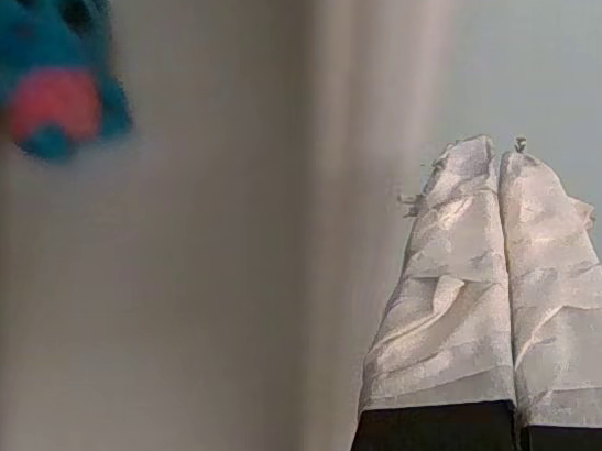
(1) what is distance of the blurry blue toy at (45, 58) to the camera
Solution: ~56.7 centimetres
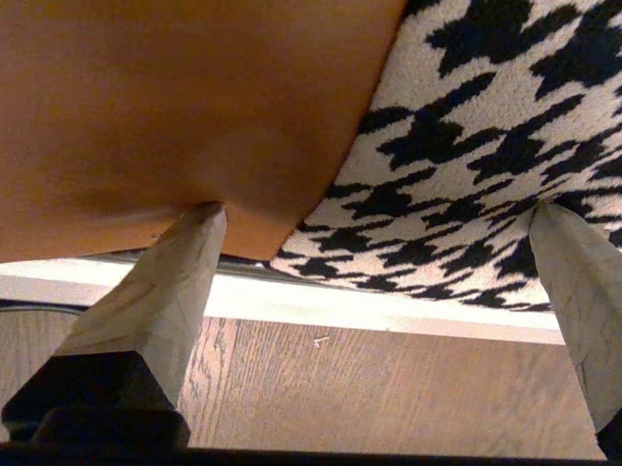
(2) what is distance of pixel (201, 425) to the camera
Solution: ~32.9 centimetres
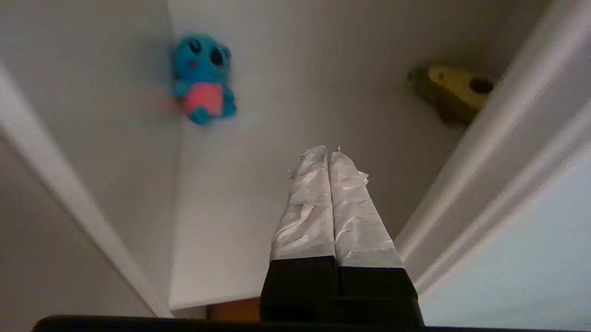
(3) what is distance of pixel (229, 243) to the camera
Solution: ~47.7 centimetres
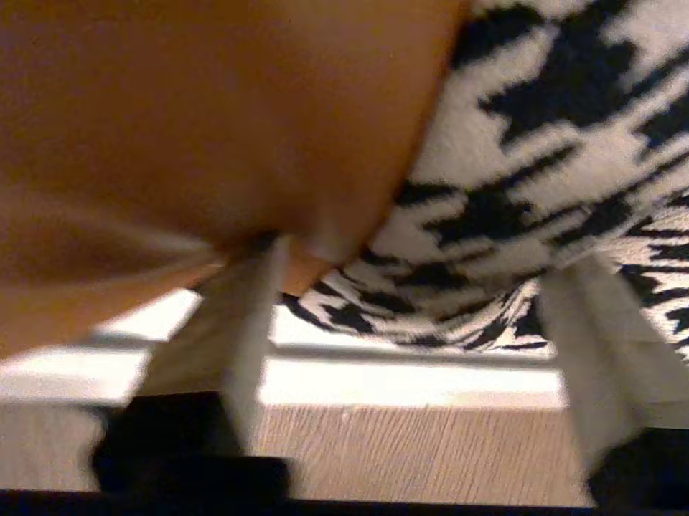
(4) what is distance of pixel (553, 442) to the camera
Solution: ~33.8 centimetres
